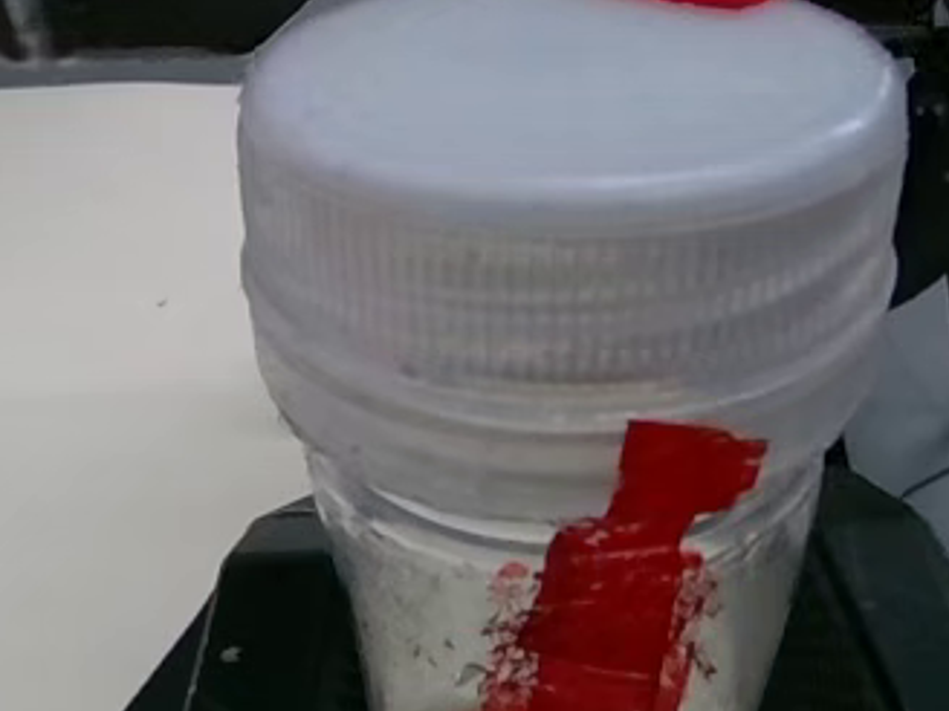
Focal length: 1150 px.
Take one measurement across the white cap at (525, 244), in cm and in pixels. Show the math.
Actual size ≈ 3.3 cm
Edge pixels: (247, 244), (889, 244)
Apparent size = 889 - 247 = 642 px
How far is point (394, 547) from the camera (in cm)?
6.4
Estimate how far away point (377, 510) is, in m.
0.063
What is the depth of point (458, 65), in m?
0.061
